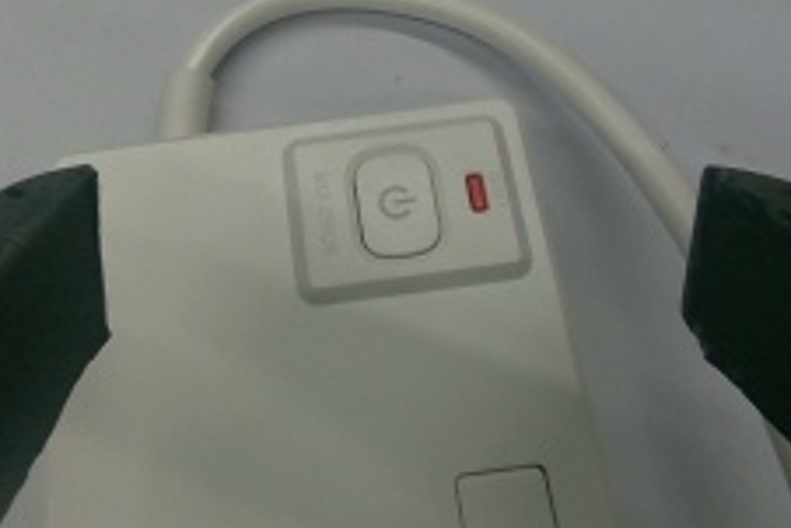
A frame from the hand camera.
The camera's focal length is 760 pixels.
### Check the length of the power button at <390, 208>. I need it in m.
0.02m

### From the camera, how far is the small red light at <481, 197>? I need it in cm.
13cm

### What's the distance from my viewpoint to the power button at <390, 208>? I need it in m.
0.13m

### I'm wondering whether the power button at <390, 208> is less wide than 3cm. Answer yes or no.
Yes

